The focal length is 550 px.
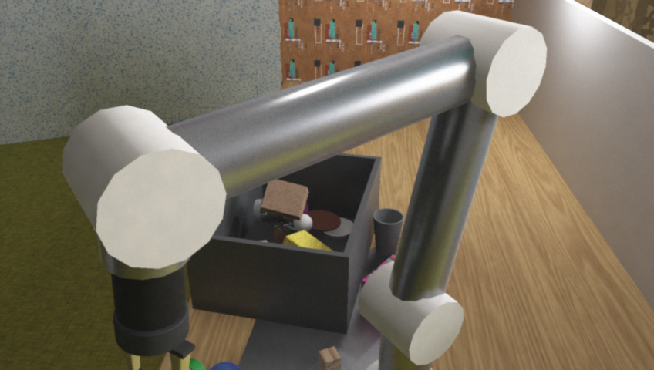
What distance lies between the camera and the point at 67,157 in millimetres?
449

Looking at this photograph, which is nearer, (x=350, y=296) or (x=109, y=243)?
(x=109, y=243)

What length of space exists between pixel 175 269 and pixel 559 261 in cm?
96.7

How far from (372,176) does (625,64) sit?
609 millimetres

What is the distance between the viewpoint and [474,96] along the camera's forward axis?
60.7 cm

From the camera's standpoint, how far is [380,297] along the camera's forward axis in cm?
75.0

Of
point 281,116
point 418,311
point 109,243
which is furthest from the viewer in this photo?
point 418,311

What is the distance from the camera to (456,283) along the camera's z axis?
1120 millimetres

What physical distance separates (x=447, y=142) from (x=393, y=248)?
0.579m

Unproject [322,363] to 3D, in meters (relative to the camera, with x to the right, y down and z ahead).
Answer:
(-0.007, 0.296, 0.905)

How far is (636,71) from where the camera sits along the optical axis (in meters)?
1.147

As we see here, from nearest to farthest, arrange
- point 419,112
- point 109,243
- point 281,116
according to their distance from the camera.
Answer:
point 109,243
point 281,116
point 419,112

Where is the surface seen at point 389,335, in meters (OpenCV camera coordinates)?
(0.084, 0.205, 0.742)

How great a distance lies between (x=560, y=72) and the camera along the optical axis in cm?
158.2

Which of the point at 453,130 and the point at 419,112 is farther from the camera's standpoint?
the point at 453,130

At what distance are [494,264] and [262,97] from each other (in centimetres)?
84.1

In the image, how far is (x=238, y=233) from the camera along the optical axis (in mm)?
1217

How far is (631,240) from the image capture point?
1144 millimetres

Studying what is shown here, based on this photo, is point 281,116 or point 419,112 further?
point 419,112

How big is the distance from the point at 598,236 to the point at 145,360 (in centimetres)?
170.2

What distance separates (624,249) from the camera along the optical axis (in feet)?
3.845

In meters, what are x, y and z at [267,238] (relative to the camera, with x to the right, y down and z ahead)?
(-0.137, 0.123, 1.253)

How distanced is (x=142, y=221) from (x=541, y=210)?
1185 mm
